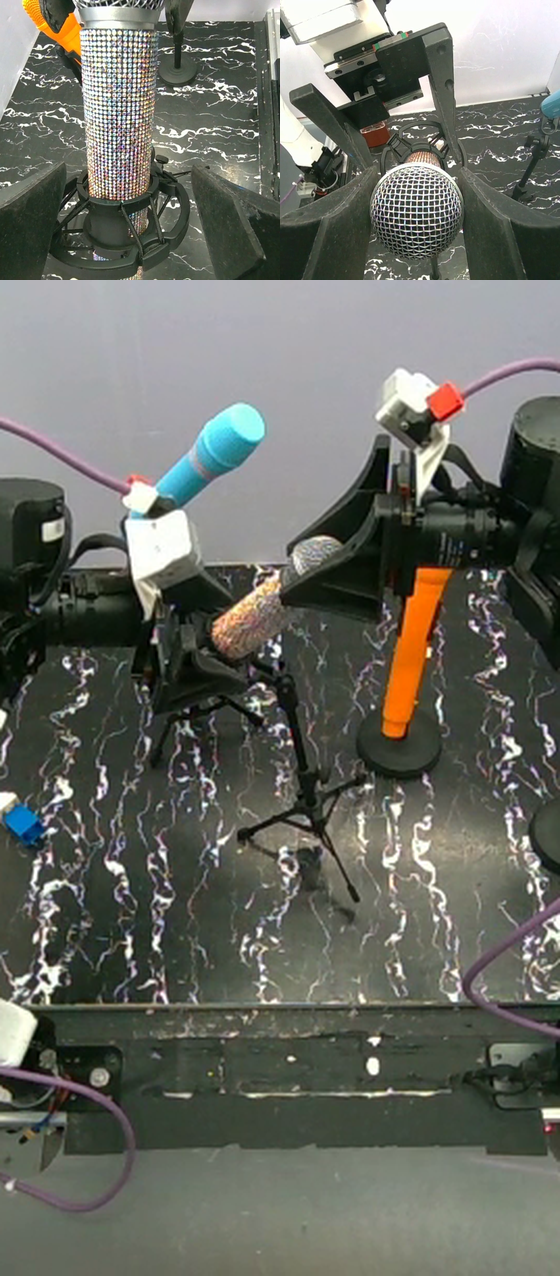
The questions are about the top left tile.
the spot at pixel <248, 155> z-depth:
53.4 centimetres
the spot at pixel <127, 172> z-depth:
15.3 centimetres
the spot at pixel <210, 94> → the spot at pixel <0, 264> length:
60.8 centimetres
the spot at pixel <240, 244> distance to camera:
8.6 centimetres
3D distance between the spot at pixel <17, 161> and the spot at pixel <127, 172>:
54.5 centimetres
